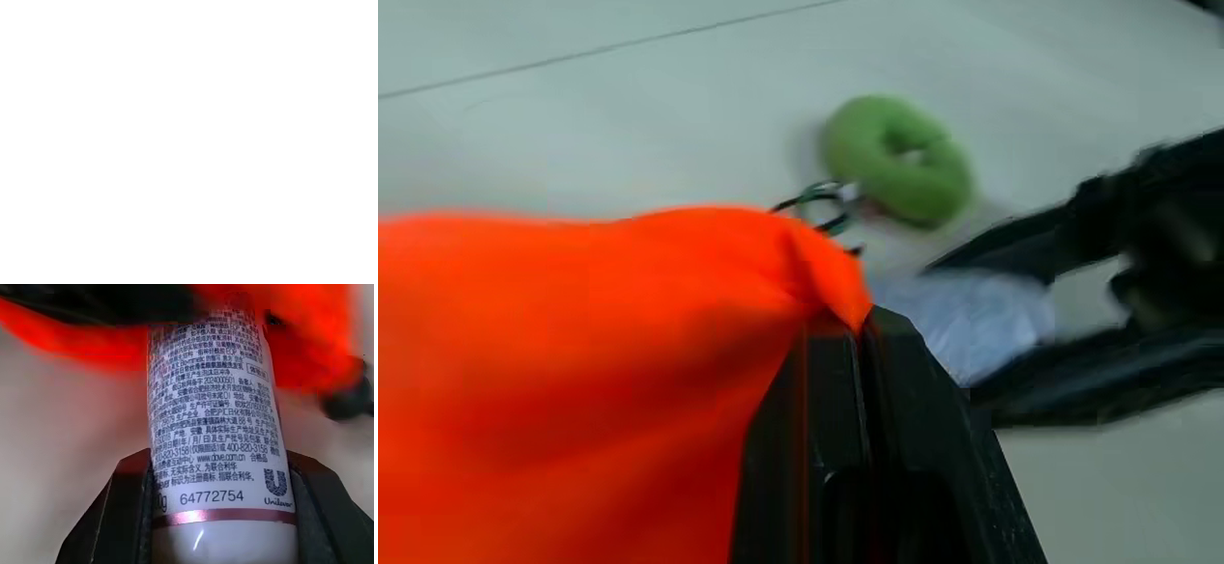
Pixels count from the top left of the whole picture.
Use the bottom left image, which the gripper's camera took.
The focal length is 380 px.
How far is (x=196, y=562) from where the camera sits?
0.213ft

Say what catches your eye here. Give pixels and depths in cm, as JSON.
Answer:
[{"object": "small white plastic tube", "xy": [215, 418], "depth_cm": 7.4}]

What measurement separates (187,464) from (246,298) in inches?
1.72

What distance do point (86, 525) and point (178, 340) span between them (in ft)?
0.141

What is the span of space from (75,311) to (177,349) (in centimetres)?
2.5

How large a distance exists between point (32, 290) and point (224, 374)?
0.150 feet

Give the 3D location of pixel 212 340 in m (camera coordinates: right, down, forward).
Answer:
(0.005, -0.018, 0.081)

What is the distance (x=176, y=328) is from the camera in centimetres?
8.5

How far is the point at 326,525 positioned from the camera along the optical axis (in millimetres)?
64

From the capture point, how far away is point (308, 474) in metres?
0.073

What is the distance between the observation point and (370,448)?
13.0cm

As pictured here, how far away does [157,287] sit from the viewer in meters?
0.083

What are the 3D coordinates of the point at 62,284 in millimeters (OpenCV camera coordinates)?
(-27, -30, 81)

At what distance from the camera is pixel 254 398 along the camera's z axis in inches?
3.08

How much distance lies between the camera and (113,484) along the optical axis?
71mm
